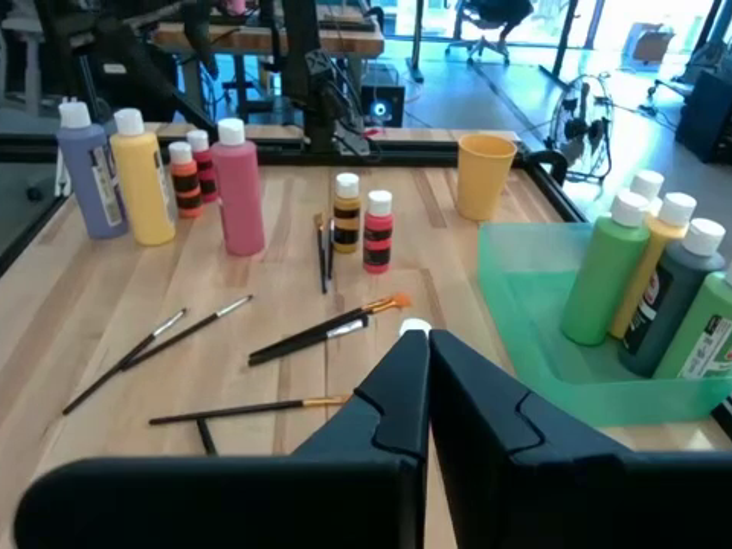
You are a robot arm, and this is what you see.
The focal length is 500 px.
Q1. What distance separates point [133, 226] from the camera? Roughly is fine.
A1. 24 inches

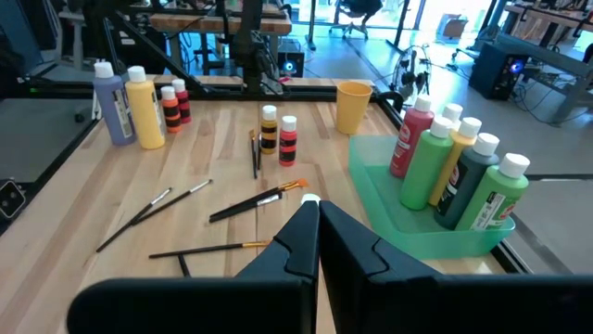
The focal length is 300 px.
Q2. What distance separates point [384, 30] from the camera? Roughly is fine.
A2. 182 inches

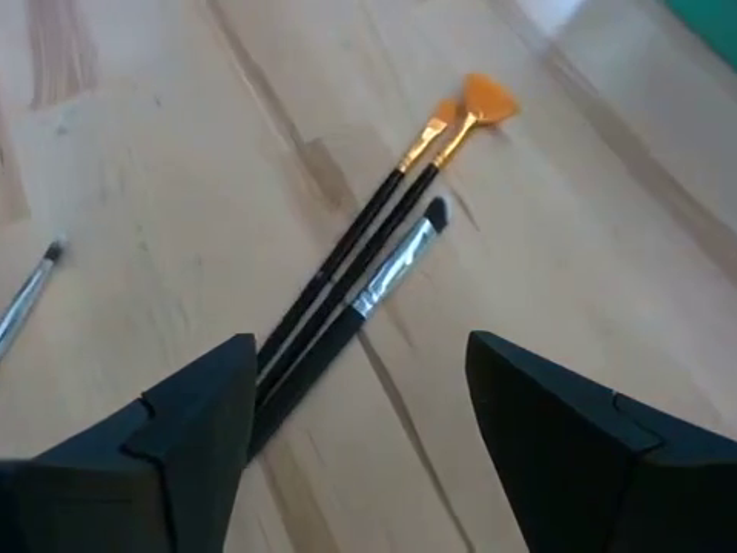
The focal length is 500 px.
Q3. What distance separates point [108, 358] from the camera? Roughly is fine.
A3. 6 inches

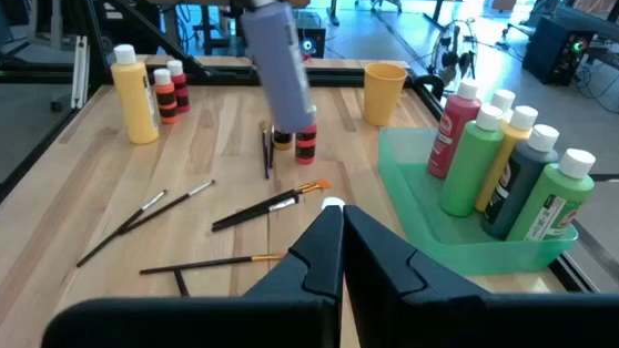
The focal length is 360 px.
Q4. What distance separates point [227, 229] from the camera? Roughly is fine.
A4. 19 inches

